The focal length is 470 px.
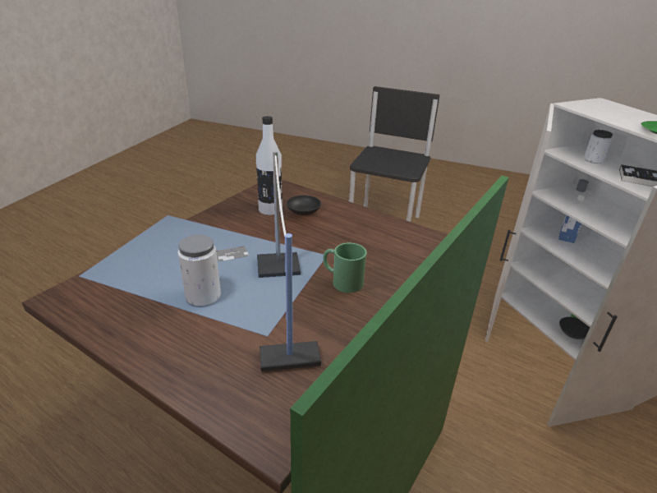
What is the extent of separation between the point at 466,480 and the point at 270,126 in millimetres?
1390

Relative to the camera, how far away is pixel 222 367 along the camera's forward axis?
951 millimetres

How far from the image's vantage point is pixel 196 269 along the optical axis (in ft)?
3.427

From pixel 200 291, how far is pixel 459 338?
81.4 cm

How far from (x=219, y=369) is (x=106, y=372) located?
134.6cm

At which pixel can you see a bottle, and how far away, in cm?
(267, 169), 141.2 cm

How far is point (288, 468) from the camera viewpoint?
77.3 centimetres

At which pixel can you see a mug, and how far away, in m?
(346, 269), 1.134 m

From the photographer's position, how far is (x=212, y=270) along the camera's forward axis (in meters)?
1.069

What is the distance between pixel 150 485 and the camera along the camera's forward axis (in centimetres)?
161.8

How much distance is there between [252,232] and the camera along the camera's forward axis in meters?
1.398

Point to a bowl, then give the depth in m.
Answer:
[303,205], 1.550 m

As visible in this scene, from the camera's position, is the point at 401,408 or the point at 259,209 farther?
the point at 259,209

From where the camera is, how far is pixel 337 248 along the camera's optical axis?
116.4 centimetres

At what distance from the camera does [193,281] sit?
1062 millimetres

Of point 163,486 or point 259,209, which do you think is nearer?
point 259,209

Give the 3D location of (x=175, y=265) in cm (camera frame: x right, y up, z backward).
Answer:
(-40.5, -5.1, -124.1)

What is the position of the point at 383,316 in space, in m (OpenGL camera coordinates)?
(0.089, -0.115, -0.767)

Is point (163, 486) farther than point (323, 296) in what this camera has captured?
Yes

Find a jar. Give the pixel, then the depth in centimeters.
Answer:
[199, 269], 104.6 centimeters

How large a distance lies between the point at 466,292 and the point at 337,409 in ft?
2.301
